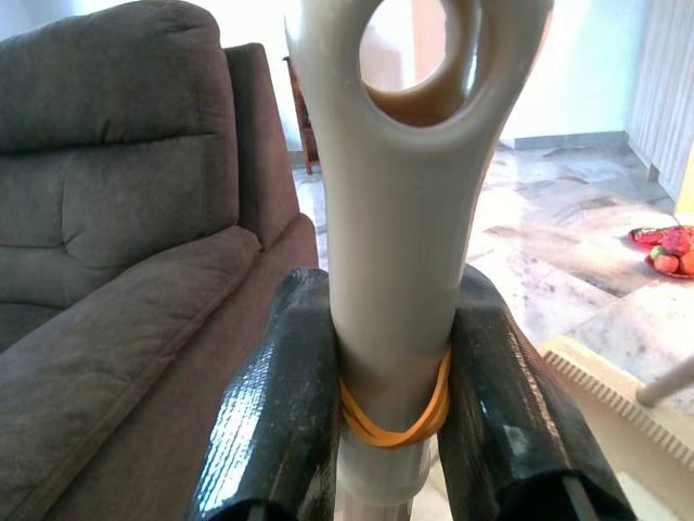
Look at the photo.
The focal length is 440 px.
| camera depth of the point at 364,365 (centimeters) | 7.0 |
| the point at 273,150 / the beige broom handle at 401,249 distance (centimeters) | 93.1 |
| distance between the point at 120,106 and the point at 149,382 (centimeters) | 52.8 |
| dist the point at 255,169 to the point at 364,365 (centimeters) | 88.5 |
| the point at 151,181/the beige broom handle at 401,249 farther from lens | point at 151,181 |
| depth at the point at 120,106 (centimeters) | 81.6 |
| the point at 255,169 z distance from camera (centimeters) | 90.9 |
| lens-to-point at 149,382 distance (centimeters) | 57.6 |
